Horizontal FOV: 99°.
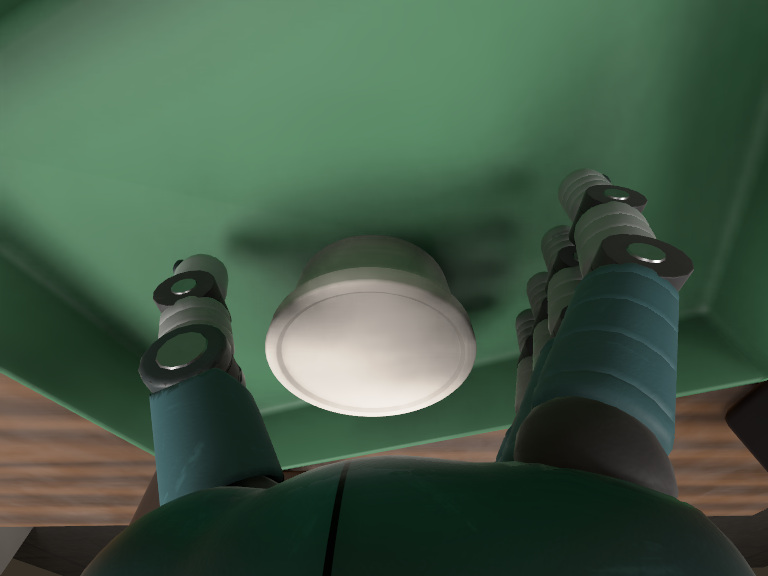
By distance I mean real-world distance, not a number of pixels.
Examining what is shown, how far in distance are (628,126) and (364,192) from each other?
0.107 meters

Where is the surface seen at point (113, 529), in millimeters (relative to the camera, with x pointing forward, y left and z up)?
(2788, 2280, -2035)

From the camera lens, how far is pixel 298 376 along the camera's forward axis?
158 mm

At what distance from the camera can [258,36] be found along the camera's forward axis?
0.363ft

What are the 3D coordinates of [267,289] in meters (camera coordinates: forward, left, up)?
(0.180, 0.063, -0.001)

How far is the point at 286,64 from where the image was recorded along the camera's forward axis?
115mm

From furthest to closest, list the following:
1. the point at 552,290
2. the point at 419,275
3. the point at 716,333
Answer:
the point at 716,333 → the point at 419,275 → the point at 552,290

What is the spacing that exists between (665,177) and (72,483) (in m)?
0.561

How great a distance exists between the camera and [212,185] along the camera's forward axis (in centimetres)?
14.3

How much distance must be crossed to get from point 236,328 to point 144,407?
0.252 ft

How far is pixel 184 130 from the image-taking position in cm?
12.9

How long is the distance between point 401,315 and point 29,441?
380 millimetres

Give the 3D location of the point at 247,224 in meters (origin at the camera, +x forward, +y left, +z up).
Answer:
(0.155, 0.064, 0.030)

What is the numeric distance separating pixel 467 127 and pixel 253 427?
0.413 feet

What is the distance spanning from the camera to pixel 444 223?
15.5 cm

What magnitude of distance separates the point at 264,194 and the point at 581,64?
0.131 m

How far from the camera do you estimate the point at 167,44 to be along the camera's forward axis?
11.2 centimetres

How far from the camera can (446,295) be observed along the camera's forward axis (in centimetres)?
13.0

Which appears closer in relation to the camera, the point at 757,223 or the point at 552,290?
the point at 552,290

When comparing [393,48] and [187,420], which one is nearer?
[187,420]

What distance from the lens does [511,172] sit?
5.52 inches

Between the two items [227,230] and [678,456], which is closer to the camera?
[227,230]

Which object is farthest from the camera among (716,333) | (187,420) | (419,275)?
(716,333)
